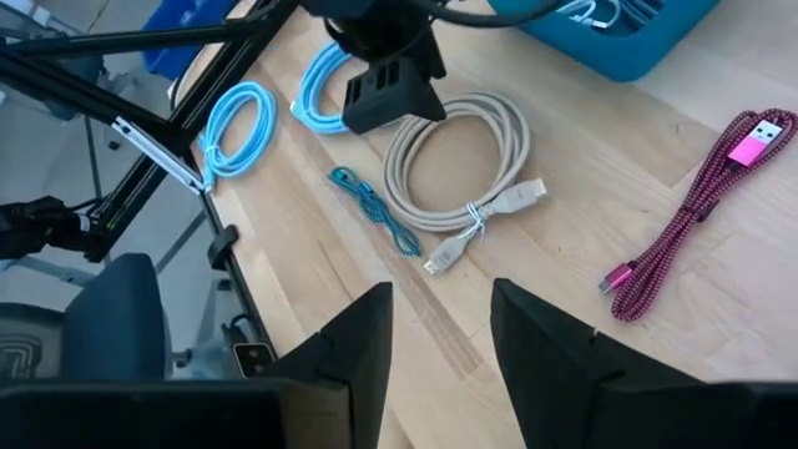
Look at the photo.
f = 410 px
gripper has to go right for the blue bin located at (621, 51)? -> Yep.
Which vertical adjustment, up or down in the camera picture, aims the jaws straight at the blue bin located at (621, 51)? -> Up.
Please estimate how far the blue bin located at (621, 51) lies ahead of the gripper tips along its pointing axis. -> 21.0cm.
